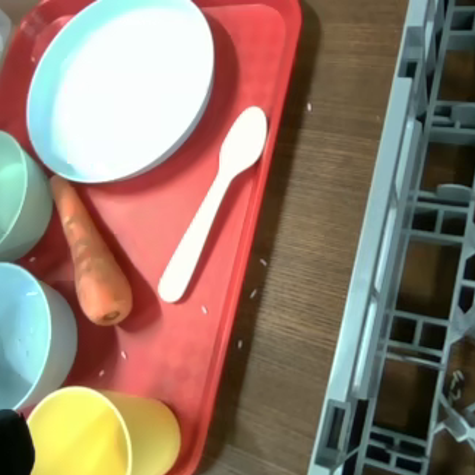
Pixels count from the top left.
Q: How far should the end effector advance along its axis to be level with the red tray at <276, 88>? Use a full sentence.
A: Measured along the approach axis, the fingertips are short of the red tray at <276, 88> by 31.0 cm.
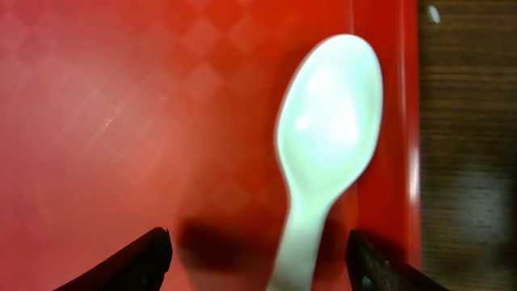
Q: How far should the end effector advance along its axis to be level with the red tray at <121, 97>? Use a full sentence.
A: Measured along the approach axis, the fingertips are short of the red tray at <121, 97> by 3.0 cm.
